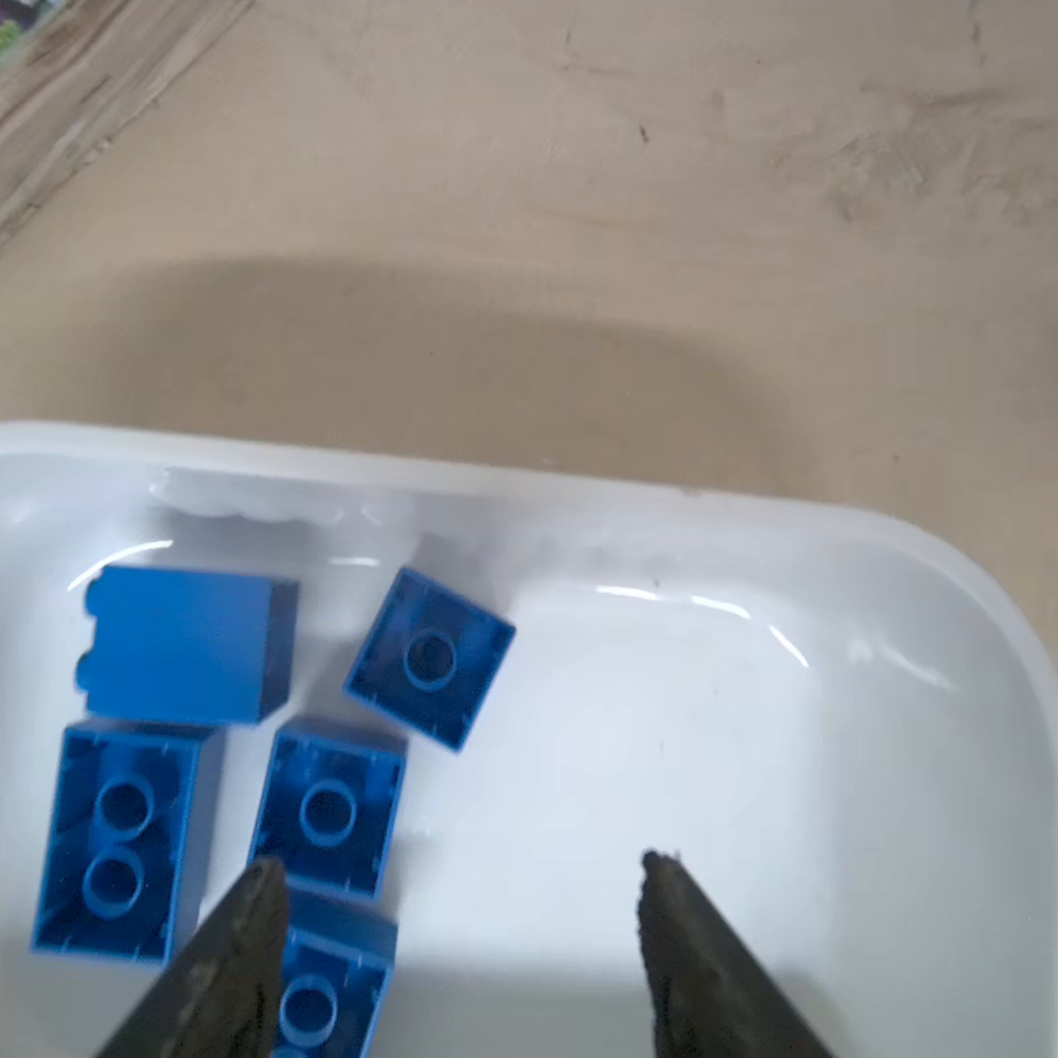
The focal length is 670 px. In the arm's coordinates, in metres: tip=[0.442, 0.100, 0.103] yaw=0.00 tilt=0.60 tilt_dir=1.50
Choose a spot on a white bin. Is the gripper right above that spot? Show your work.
White bin: pixel (962, 685)
Spot straight below the gripper: (454, 775)
Gap right in the picture: about 0.105 m
Gap up in the picture: about 0.027 m
Picture right, in the arm's axes = (cos(yaw), sin(yaw)) = (cos(0.00), sin(0.00)) = (1.000, 0.000)
Picture up, in the arm's axes = (-sin(yaw), cos(yaw)) = (0.000, 1.000)
Move = gap right * picture right + gap up * picture up = 0.105 * (1.000, 0.000) + 0.027 * (0.000, 1.000) = (0.105, 0.027) m
New position = tip + move = (0.442, 0.100) + (0.105, 0.027) = (0.547, 0.127) m
Distance to move = sqrt(0.105^2 + 0.027^2) = 0.108 m
Lined up (within 0.02 m)? 0.108 >= 0.02, so no
